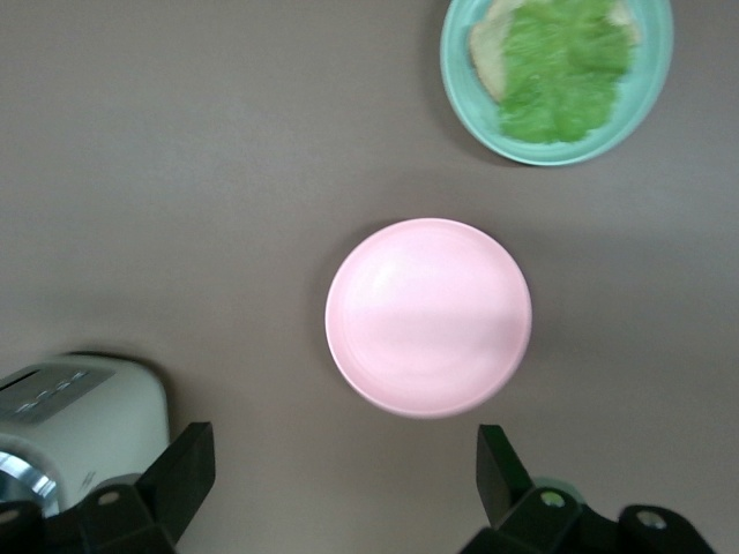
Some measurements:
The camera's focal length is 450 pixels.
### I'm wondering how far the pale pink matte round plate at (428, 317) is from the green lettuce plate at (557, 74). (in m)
0.251 meters

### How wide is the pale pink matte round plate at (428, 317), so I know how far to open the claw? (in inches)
7.9 inches

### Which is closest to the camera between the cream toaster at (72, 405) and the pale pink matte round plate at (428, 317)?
The cream toaster

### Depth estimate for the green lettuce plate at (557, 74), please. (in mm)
387 millimeters

